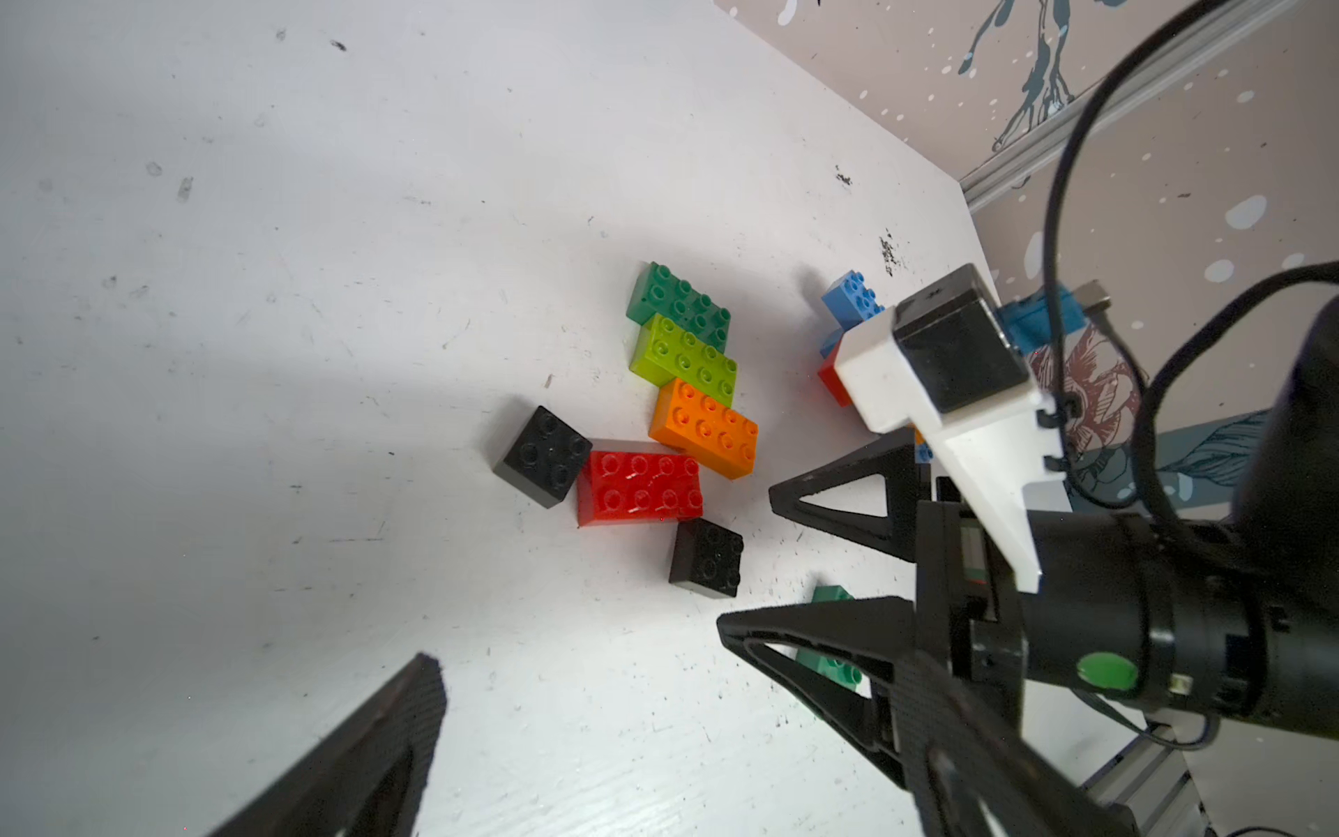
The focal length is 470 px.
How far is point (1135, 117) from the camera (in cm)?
62.4
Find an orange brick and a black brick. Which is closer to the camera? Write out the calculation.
Orange brick: pixel (706, 427), depth: about 26.7 cm
Black brick: pixel (542, 455), depth: about 21.1 cm
Comparison: 21.1 < 26.7
Answer: black brick
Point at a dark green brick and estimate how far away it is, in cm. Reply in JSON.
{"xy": [678, 301], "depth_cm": 28.3}
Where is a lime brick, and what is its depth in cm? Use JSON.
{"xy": [685, 357], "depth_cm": 27.3}
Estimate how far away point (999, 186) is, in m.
0.75
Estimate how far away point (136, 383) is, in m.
0.16
